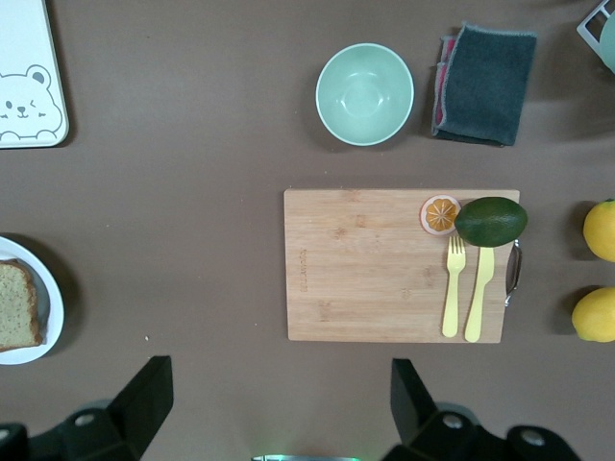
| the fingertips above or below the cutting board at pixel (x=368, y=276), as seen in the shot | below |
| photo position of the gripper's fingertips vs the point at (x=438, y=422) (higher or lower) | higher |
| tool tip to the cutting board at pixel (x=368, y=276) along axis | 389 millimeters |
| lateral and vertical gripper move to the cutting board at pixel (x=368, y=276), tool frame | right by 102 millimeters, down by 51 millimeters |
